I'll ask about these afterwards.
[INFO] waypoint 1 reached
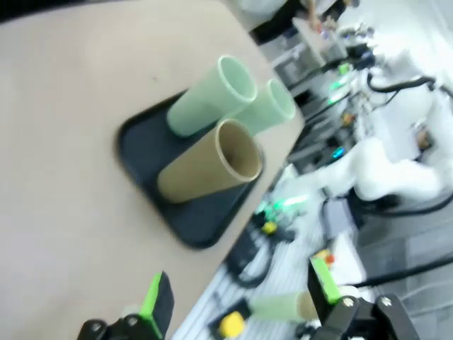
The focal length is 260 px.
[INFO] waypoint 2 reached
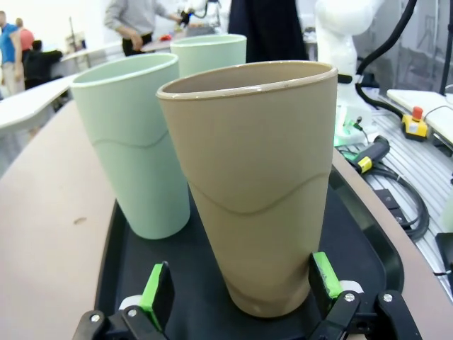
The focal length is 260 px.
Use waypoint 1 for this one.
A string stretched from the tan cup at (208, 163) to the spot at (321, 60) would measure 1872mm.
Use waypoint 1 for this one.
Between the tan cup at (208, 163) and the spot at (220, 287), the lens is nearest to the tan cup at (208, 163).
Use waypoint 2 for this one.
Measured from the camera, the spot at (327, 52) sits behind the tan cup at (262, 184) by 490mm.
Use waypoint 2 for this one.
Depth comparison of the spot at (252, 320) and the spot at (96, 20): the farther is the spot at (96, 20).
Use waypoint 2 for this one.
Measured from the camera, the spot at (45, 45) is 3367mm away.
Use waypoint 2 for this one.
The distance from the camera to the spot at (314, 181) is 100mm.
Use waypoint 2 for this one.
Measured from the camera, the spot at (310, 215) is 111mm away.
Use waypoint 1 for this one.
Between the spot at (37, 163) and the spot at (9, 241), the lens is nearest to the spot at (9, 241).
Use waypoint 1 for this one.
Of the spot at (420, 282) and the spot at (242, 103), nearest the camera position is the spot at (242, 103).
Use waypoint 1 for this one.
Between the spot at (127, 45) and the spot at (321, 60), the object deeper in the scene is the spot at (321, 60).
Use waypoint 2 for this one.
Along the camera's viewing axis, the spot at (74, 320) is 169mm out.
